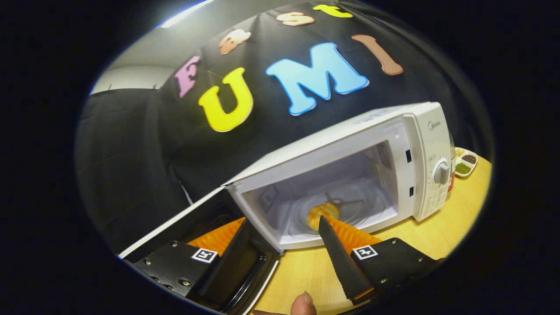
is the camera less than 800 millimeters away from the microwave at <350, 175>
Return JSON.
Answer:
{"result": true}
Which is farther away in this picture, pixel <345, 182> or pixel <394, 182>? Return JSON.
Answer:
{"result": "pixel <345, 182>"}
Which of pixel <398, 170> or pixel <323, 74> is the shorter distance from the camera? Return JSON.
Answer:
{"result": "pixel <398, 170>"}
